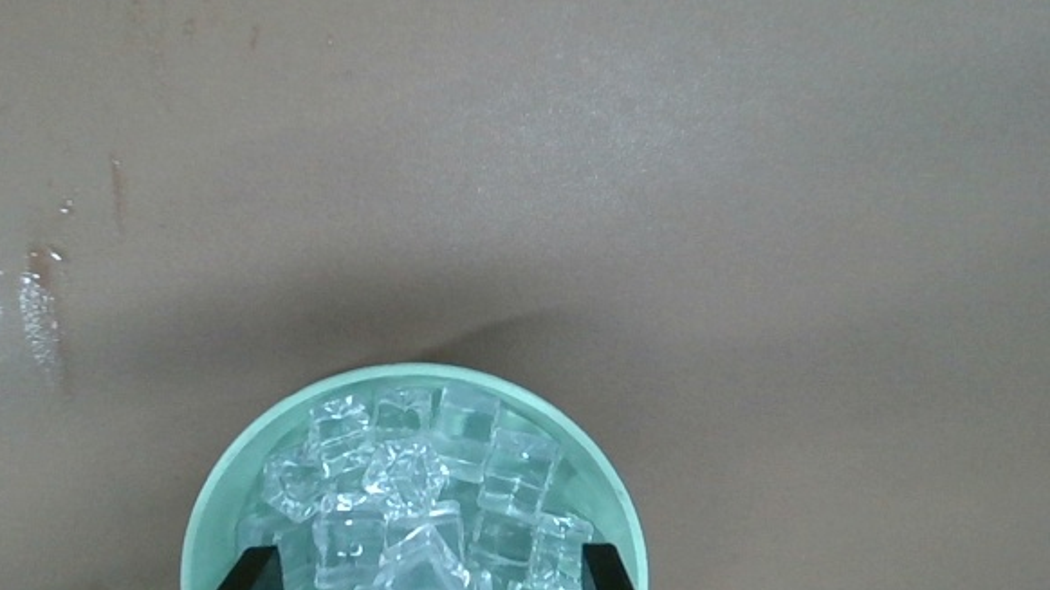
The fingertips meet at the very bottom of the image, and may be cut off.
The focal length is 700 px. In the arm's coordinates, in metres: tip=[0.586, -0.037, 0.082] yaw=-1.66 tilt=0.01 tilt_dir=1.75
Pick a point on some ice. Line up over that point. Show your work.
Ice: pixel (419, 540)
Where the gripper would land: (442, 482)
Error right in the image ~ -0.008 m
Error up in the image ~ -0.021 m
Image right, in the arm's axes = (cos(yaw), sin(yaw)) = (cos(-1.66), sin(-1.66)) = (-0.089, -0.996)
Image up, in the arm's axes = (-sin(yaw), cos(yaw)) = (0.996, -0.089)
Move = error right * image right + error up * image up = -0.008 * (-0.089, -0.996) + (-0.021) * (0.996, -0.089) = (-0.020, 0.010) m
Goal = tip + move = (0.586, -0.037) + (-0.020, 0.010) = (0.566, -0.027) m
Length of the move = sqrt((-0.020)**2 + 0.010**2) = 0.022 m
Lined up before the move (within 0.02 m)? 0.022 >= 0.02, so no
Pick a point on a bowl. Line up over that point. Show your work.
Bowl: pixel (608, 495)
Where the gripper would land: (442, 482)
Error right in the image ~ 0.050 m
Error up in the image ~ 0.002 m
Image right, in the arm's axes = (cos(yaw), sin(yaw)) = (cos(-1.66), sin(-1.66)) = (-0.089, -0.996)
Image up, in the arm's axes = (-sin(yaw), cos(yaw)) = (0.996, -0.089)
Move = error right * image right + error up * image up = 0.050 * (-0.089, -0.996) + 0.002 * (0.996, -0.089) = (-0.002, -0.050) m
Goal = tip + move = (0.586, -0.037) + (-0.002, -0.050) = (0.584, -0.087) m
Length of the move = sqrt((-0.002)**2 + (-0.050)**2) = 0.050 m
Lined up before the move (within 0.02 m)? 0.050 >= 0.02, so no
